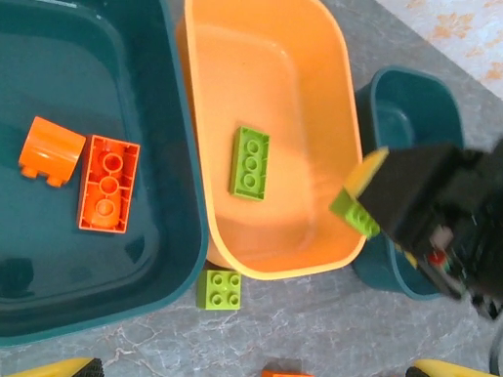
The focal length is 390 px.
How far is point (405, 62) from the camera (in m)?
0.520
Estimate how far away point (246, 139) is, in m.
0.351
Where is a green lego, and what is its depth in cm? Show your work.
Position in the image: (220, 290)
Edges: (197, 289), (240, 289)
Apparent span = 240 - 197 = 43 px
Physical span ≈ 3.6 cm
Depth = focal length * physical span / apparent span = 390 * 3.6 / 43 = 32.7 cm
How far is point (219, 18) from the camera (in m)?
0.334
